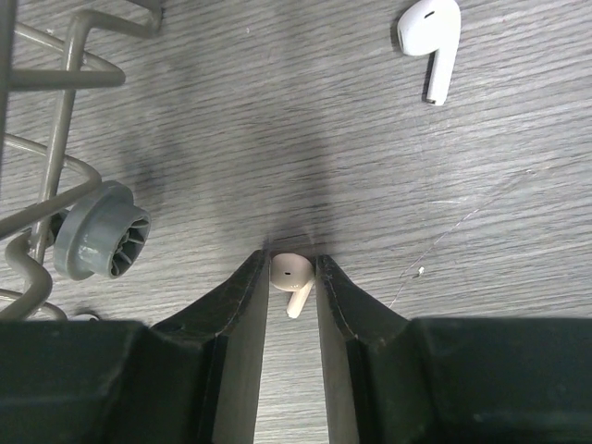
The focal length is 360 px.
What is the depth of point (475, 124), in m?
0.12
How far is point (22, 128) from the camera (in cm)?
14.0
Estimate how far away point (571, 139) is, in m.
0.12
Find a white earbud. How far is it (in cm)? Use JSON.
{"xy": [428, 28], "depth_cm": 10.4}
